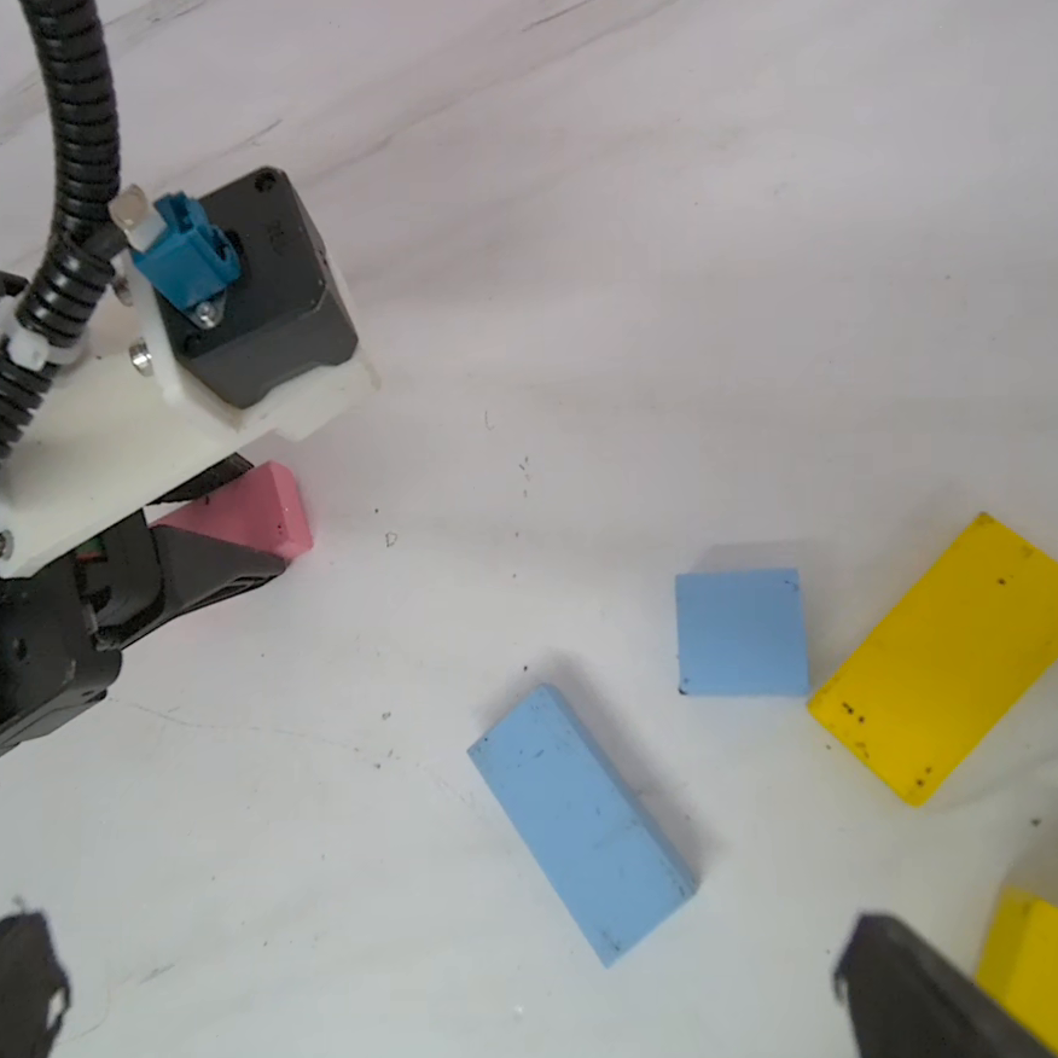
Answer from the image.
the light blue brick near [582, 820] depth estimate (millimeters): 209
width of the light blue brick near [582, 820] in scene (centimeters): 3.1
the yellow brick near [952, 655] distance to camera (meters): 0.187
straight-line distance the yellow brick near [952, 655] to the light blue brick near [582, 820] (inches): 3.7
